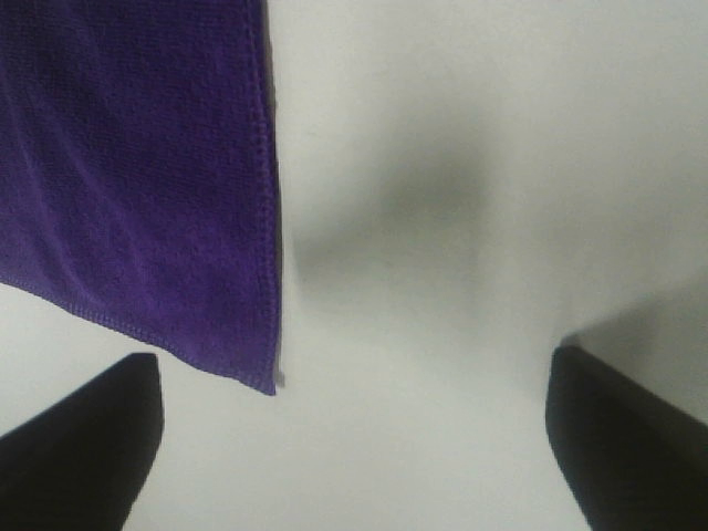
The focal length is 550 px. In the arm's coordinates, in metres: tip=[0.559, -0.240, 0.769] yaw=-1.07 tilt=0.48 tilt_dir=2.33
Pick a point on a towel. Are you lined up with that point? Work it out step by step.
Towel: at (134, 166)
Spot straight below the gripper: (396, 329)
Error right in the image ≈ -0.078 m
Error up in the image ≈ 0.031 m
Image right, in the arm's axes = (cos(yaw), sin(yaw)) = (cos(-1.07), sin(-1.07)) = (0.480, -0.877)
Image up, in the arm's axes = (-sin(yaw), cos(yaw)) = (0.877, 0.480)
Move = error right × image right + error up × image up = -0.078 × (0.480, -0.877) + 0.031 × (0.877, 0.480) = (-0.010, 0.083) m
New position = tip + move = (0.559, -0.240) + (-0.010, 0.083) = (0.549, -0.157) m
Distance to move = √((-0.010)² + 0.083²) = 0.084 m
Lined up (within 0.02 m)? 0.084 ≥ 0.02, so no
